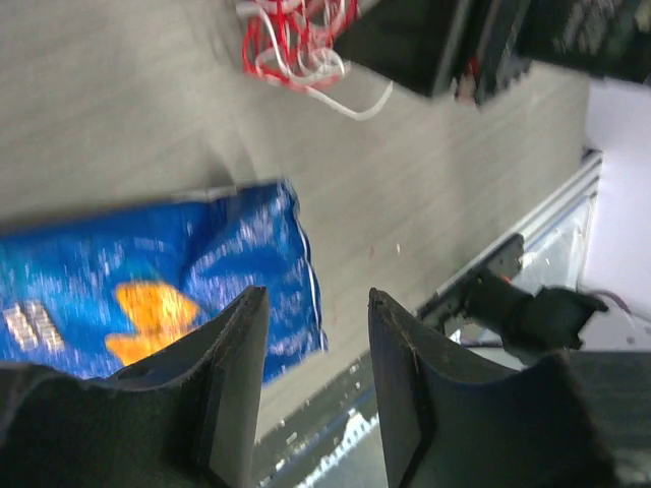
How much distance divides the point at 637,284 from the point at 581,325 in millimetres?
392

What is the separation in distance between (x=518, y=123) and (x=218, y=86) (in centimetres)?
34.3

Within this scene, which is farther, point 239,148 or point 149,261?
point 239,148

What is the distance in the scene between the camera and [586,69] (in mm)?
166

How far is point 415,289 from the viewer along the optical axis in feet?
1.428

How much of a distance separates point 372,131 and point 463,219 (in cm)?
17.8

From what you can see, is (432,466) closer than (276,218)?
Yes

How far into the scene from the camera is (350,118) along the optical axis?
30.0 centimetres

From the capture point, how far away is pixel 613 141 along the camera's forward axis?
57.5 cm

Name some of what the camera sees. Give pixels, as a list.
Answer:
- cables (295, 41)

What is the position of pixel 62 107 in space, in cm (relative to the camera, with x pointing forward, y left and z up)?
(19.5, 13.0, 6.9)

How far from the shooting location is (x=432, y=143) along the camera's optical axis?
0.365 meters

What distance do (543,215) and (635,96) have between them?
188mm

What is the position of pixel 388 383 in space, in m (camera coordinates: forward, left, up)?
(0.106, -0.016, -0.037)

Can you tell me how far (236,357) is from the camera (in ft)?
0.309

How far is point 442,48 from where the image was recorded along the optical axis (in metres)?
0.181

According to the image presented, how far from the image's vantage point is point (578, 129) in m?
0.525

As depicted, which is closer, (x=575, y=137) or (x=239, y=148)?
(x=239, y=148)
